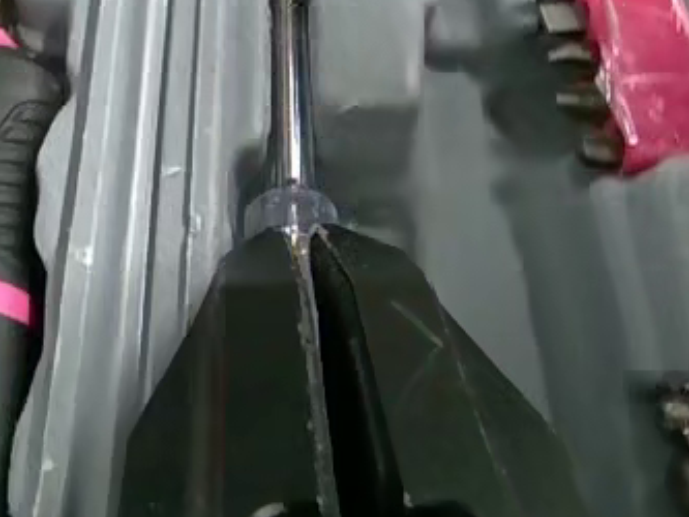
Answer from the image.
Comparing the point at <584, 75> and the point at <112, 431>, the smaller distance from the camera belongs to the point at <112, 431>.
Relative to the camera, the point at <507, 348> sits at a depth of 11 centimeters.
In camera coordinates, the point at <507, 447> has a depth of 7 centimeters.
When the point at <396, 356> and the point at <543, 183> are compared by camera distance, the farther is the point at <543, 183>.
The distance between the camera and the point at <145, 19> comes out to 11 centimeters.
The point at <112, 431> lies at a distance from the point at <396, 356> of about 4 centimeters.
